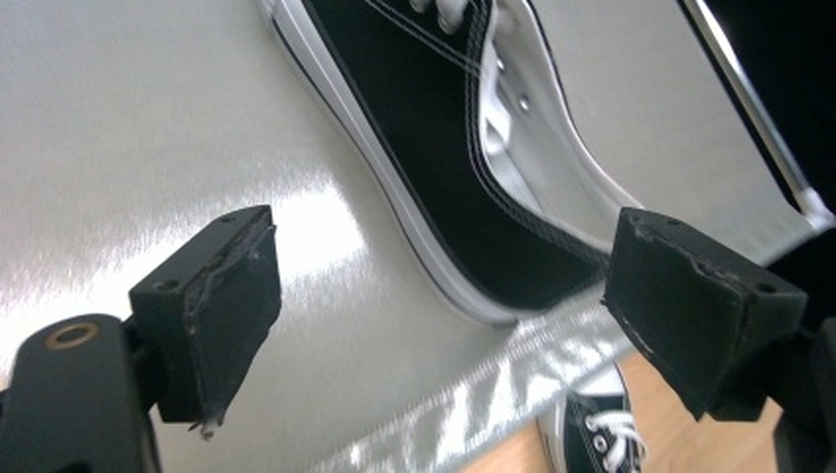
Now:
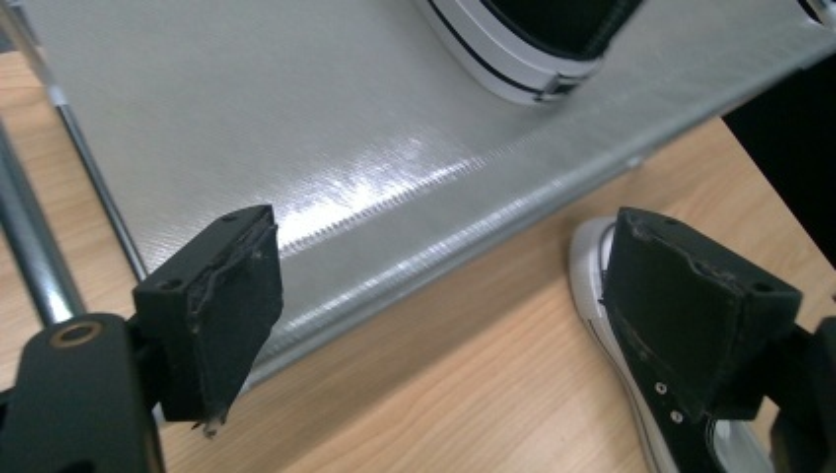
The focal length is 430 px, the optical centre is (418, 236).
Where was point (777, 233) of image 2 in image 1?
hidden
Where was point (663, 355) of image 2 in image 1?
on the gripper
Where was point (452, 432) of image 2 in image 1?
out of view
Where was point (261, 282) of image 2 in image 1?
on the gripper
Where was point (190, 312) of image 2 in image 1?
on the gripper
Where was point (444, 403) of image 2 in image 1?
out of view
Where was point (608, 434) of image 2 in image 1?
out of view
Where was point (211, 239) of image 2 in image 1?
on the gripper
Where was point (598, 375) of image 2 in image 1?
out of view
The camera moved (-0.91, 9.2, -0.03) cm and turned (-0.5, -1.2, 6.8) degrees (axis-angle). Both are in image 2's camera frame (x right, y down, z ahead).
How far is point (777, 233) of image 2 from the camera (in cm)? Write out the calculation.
In image 1: hidden, so can't triangulate
Depth by eye: about 50.6 cm
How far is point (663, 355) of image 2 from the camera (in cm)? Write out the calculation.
In image 1: it moves with the camera, so can't triangulate
Depth by eye: about 8.5 cm
